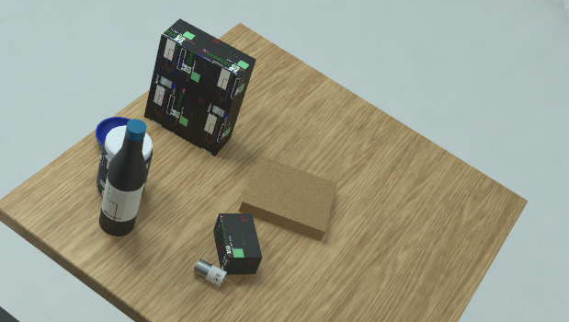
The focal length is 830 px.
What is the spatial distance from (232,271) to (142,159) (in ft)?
0.82

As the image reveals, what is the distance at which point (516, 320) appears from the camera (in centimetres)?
273.9

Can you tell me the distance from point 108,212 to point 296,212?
0.34 m

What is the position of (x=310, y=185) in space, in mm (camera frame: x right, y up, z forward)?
(47, -45, 1537)

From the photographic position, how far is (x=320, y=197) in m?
1.52

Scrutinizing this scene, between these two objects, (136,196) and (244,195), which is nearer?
(136,196)

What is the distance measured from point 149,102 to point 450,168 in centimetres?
62.9

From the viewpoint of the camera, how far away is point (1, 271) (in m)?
2.33

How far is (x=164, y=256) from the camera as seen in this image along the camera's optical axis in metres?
1.37

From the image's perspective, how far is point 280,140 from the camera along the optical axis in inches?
64.56

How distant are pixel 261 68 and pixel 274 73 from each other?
0.03 m

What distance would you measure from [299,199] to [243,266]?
7.66 inches

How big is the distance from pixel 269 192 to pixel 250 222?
0.342 feet

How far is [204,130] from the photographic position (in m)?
1.53

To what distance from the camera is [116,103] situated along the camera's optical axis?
291.3 centimetres

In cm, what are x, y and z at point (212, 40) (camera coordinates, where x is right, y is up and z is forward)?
(-12.7, 21.3, 147.0)

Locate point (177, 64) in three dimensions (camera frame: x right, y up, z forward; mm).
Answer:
(-188, 169, 1465)

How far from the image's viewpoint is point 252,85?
1.73 metres

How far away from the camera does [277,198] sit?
149.1 centimetres
